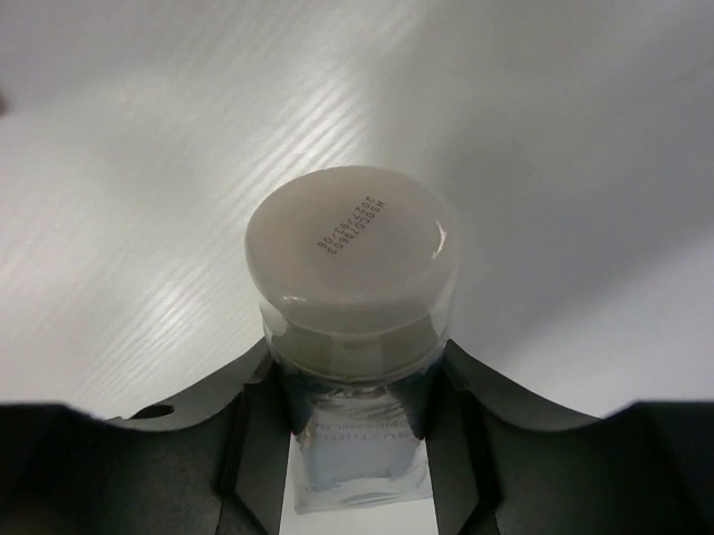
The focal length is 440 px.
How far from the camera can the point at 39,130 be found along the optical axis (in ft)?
0.615

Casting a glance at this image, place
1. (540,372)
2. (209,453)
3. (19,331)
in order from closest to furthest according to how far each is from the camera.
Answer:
(209,453) → (540,372) → (19,331)

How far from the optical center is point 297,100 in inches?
6.57

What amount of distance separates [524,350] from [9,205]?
260 mm

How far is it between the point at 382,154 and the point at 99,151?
0.405ft

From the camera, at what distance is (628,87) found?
0.149 metres

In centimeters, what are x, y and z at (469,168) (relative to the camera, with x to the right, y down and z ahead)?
(4.2, -4.1, 17.1)

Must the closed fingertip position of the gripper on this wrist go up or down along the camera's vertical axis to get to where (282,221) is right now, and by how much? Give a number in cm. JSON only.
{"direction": "up", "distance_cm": 3.1}

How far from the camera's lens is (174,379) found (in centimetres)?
25.8

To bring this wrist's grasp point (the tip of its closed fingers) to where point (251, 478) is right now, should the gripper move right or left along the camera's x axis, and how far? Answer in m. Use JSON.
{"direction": "left", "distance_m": 0.019}

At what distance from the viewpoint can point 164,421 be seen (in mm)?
65

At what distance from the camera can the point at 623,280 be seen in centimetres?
18.7

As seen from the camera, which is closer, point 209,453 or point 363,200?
point 209,453

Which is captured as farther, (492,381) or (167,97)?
(167,97)

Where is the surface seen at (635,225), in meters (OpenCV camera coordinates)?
(0.110, -0.019, 0.174)

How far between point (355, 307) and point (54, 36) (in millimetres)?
171

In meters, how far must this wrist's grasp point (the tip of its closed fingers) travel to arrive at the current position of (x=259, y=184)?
0.080

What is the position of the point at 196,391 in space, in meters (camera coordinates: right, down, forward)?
(-0.032, 0.023, 0.085)

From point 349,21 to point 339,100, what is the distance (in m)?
0.027

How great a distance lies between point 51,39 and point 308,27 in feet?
0.334

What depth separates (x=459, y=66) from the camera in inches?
6.03

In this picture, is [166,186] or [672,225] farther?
[166,186]

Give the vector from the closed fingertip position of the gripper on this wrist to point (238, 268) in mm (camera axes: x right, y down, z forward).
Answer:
(-58, -21, 61)

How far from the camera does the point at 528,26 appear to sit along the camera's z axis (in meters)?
0.144

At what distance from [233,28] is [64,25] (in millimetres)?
67

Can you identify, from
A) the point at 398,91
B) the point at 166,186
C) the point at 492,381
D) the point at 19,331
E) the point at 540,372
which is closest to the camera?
the point at 492,381

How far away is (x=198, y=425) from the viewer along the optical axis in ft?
0.202
